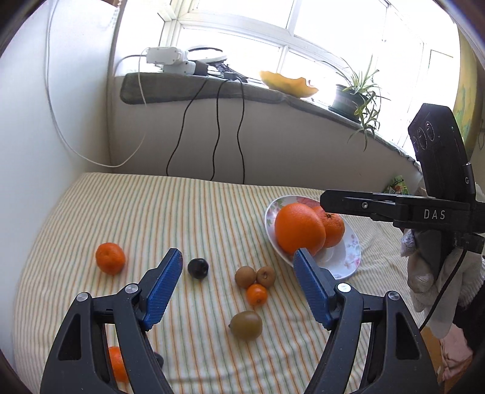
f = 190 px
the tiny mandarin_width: 0.025 meters.
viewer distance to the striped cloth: 0.280 meters.
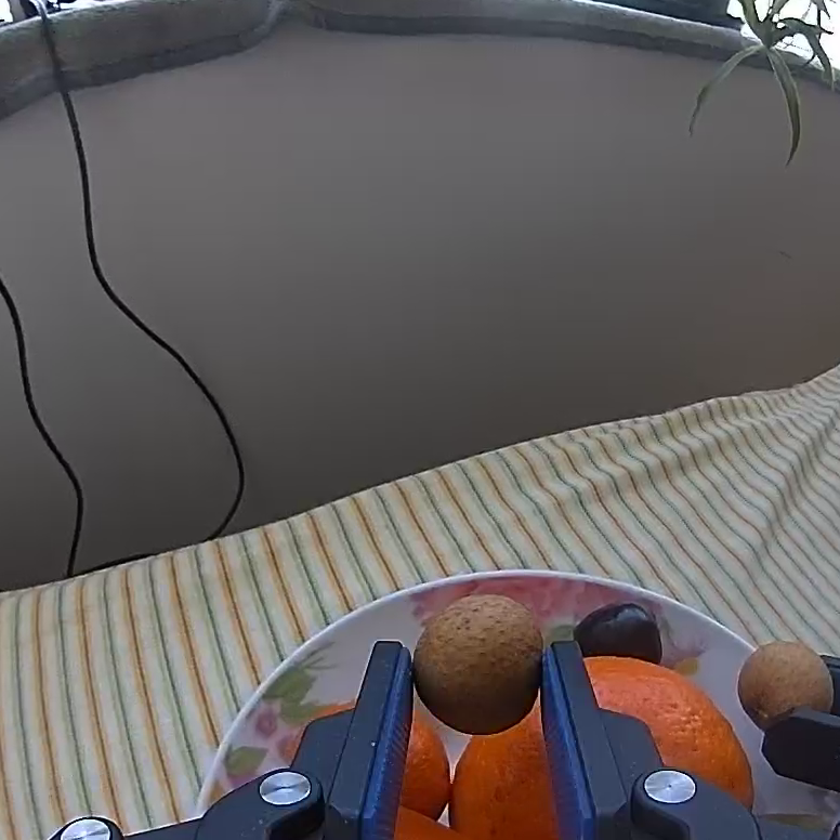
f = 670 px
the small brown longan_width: 0.023 meters.
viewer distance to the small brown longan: 0.113 meters.
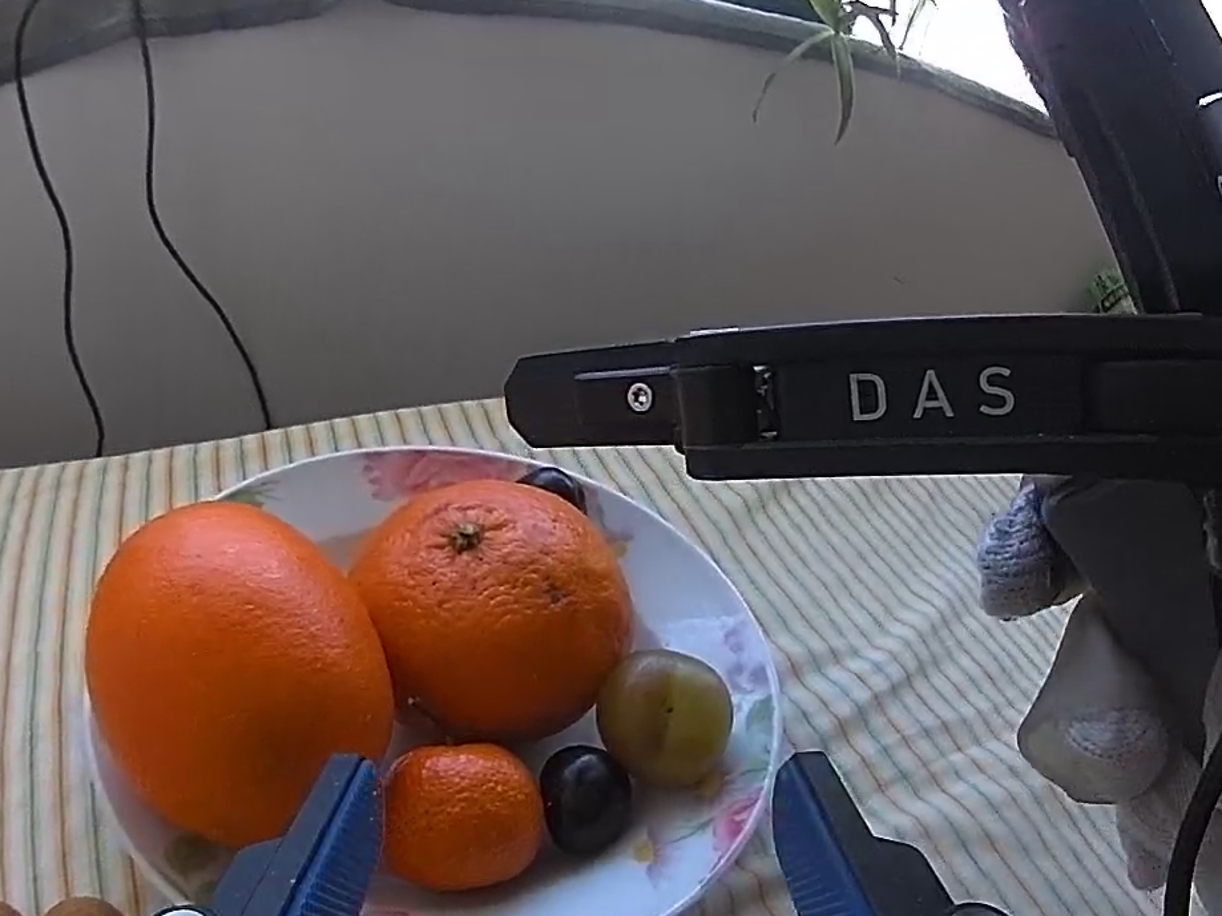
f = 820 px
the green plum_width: 0.032 meters.
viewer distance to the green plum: 0.184 meters.
